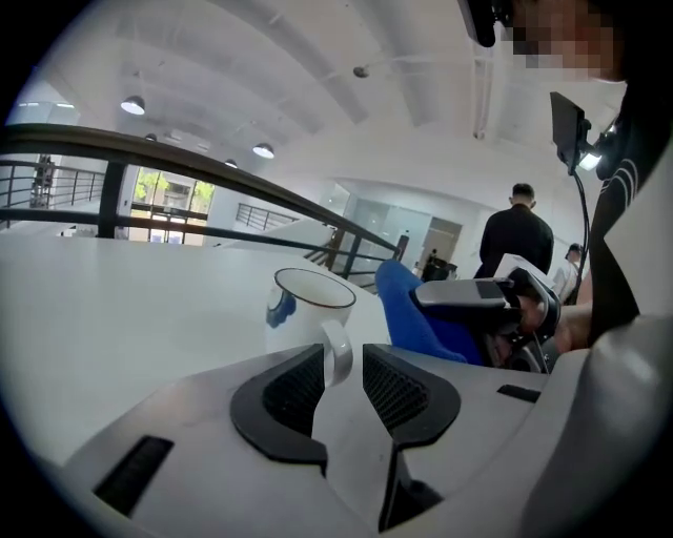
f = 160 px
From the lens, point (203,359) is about 12 centimeters away.
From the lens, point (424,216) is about 421 centimeters away.
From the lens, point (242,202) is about 580 centimeters away.
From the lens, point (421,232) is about 432 centimeters away.
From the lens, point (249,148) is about 460 centimeters away.
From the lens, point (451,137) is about 215 centimeters away.
